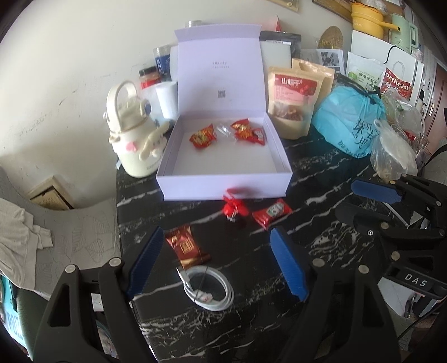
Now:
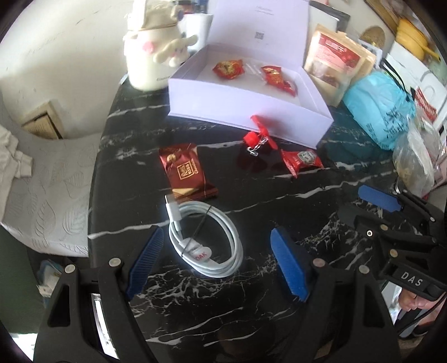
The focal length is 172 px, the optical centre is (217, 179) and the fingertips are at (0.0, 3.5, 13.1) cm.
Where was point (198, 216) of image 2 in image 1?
[200, 276]
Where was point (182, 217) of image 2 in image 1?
[190, 278]
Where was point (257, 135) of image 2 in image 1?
[231, 207]
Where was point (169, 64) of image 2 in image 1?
[153, 155]
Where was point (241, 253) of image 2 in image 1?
[232, 293]
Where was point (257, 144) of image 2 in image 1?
[232, 214]
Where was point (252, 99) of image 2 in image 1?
[221, 180]
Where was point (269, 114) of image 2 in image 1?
[238, 185]
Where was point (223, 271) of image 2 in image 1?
[222, 305]
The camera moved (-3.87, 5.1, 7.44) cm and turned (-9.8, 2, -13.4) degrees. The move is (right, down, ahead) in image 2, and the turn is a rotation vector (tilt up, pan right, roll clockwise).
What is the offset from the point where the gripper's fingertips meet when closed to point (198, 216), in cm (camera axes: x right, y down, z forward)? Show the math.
In image 1: (200, 276)
Lens distortion: too large to triangulate
Depth ≈ 15.4 cm
Right of the camera = (x - centre x) * depth / focal length = (198 - 217) * 15.4 / 172 = -1.7 cm
Down from the camera = (y - centre y) * depth / focal length = (216 - 179) * 15.4 / 172 = 3.3 cm
Offset = (right, down, depth) - fingertips = (-1.7, 3.3, 15.4) - (0.0, 3.5, 13.1) = (-1.7, -0.2, 2.3) cm
Would the fingertips close on that exact spot? no
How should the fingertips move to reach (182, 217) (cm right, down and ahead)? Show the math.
In image 1: (190, 278)
Lens distortion: too large to triangulate
Depth ≈ 15.0 cm
Right of the camera ≈ -3.2 cm
Down from the camera ≈ 3.4 cm
Offset = (right, down, depth) - fingertips = (-3.2, 3.4, 15.0) - (0.0, 3.5, 13.1) = (-3.2, -0.1, 1.9) cm
Would the fingertips close on that exact spot? no
